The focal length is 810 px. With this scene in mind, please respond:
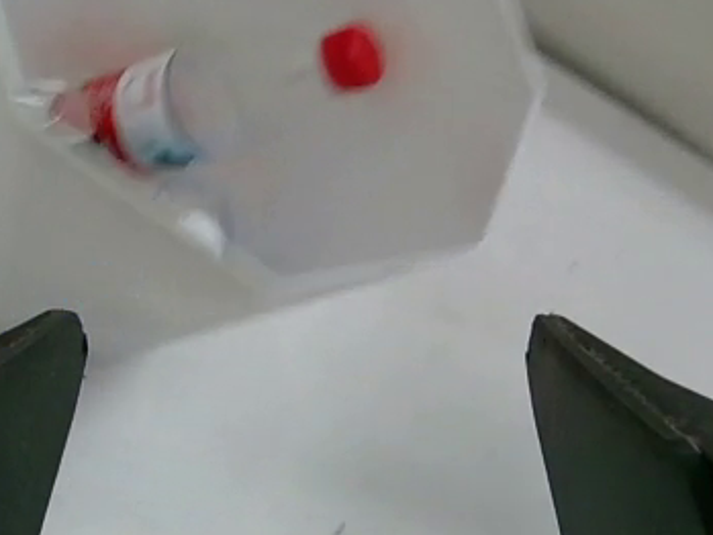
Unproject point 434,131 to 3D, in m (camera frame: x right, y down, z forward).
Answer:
(0.034, -0.060, 0.355)

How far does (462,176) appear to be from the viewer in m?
0.33

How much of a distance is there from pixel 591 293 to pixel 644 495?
668 millimetres

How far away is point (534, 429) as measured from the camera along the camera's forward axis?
2.141ft

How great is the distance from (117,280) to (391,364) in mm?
335

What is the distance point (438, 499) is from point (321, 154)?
28.9cm

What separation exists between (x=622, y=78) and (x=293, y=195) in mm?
527

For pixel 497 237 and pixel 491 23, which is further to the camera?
pixel 497 237

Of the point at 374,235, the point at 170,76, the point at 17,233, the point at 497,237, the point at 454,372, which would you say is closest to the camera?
the point at 17,233

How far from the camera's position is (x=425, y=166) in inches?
13.96

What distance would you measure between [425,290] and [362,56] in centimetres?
28.7

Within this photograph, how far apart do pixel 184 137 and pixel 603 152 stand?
0.53 m

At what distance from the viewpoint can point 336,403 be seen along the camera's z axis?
0.56 m

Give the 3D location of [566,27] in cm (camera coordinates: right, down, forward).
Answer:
(20.6, -23.6, 78.4)

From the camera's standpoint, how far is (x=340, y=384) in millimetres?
566

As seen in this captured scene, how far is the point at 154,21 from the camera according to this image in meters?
0.40

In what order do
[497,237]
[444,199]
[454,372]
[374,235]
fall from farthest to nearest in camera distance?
1. [497,237]
2. [454,372]
3. [374,235]
4. [444,199]

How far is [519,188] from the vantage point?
2.375 ft

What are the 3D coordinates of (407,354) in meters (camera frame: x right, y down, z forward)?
(0.038, 0.065, 0.605)

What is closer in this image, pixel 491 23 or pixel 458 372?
pixel 491 23

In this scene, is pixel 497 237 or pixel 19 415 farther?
pixel 497 237

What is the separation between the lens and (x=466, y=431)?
24.20 inches

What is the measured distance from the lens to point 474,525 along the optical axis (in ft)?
1.95
